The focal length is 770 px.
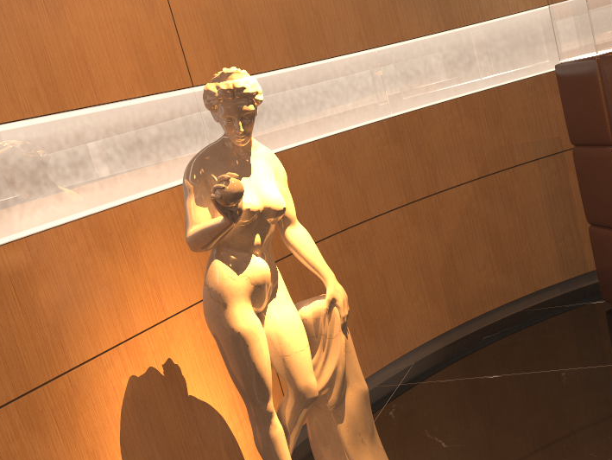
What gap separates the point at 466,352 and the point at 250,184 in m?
2.26

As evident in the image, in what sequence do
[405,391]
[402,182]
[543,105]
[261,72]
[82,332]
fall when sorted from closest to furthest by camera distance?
[82,332], [261,72], [405,391], [402,182], [543,105]

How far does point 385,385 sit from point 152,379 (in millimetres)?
1645

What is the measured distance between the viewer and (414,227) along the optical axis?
4.52 meters

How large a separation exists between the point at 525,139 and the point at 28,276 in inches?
127

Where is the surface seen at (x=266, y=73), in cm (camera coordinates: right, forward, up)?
(-20, 392, 79)

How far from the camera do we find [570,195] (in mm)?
4926

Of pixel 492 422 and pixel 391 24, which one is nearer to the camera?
pixel 492 422

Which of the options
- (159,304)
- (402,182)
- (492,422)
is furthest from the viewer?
(402,182)

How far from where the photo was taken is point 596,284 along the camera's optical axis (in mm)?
5056

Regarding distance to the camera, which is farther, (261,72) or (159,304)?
(261,72)

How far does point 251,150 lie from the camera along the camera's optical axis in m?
2.85

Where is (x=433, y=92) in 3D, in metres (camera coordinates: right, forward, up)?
(0.77, 4.57, 0.82)

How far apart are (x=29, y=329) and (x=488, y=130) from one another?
305 centimetres

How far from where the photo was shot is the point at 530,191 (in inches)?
191

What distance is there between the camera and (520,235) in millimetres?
4856

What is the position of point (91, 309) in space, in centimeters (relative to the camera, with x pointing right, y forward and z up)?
(-82, 298, -30)

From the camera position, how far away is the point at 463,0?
4.61 meters

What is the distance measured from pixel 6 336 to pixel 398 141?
2523 millimetres

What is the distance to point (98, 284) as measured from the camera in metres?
3.01

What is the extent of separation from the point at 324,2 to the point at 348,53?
30 cm

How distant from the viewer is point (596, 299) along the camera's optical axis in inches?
188

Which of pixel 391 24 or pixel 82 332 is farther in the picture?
pixel 391 24
